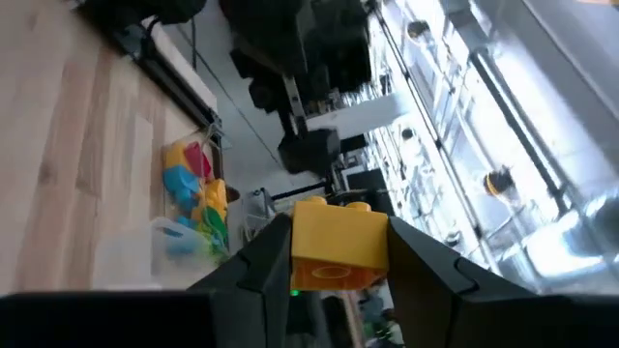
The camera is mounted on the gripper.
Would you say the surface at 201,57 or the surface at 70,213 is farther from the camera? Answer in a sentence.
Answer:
As for the surface at 201,57 and the surface at 70,213, the farther away is the surface at 201,57.
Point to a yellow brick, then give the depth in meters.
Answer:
338,244, 0.09 m
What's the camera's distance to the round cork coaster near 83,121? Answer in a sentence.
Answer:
No round cork coaster in view, so I can't say.
